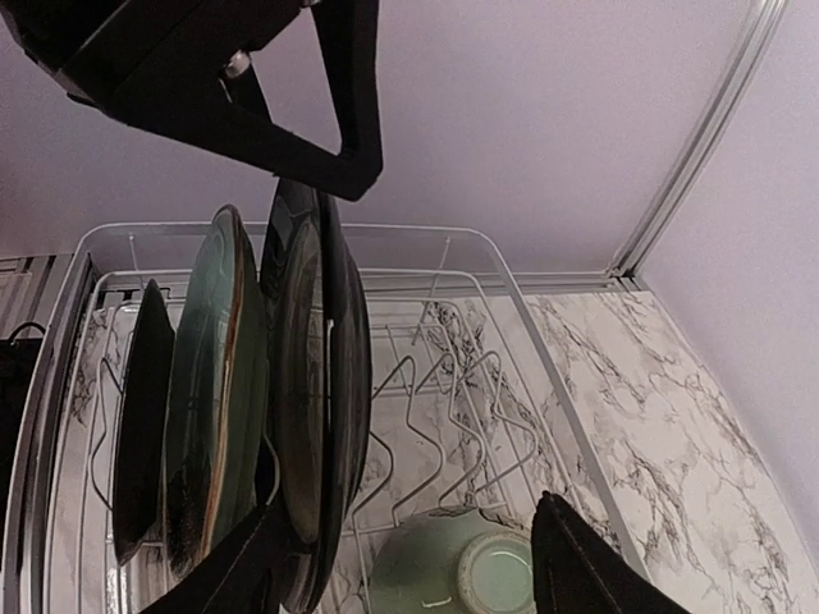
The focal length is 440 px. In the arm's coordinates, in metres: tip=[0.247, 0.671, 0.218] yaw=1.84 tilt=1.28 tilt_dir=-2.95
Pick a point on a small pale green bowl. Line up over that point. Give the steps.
Small pale green bowl: pixel (461, 563)
Where the gripper would land: (327, 613)
Offset right in the image ≈ 0.061 m
Offset up in the image ≈ 0.021 m
Image right, in the arm's axes = (cos(yaw), sin(yaw)) = (cos(1.84), sin(1.84)) = (-0.266, 0.964)
Image up, in the arm's axes = (-sin(yaw), cos(yaw)) = (-0.964, -0.266)
Move = offset right × image right + offset up × image up = 0.061 × (-0.266, 0.964) + 0.021 × (-0.964, -0.266) = (-0.036, 0.053) m
New position = tip + move = (0.247, 0.671) + (-0.036, 0.053) = (0.211, 0.724) m
Length of the move = √((-0.036)² + 0.053²) = 0.064 m
Lined up before the move (within 0.02 m)? 0.064 ≥ 0.02, so no
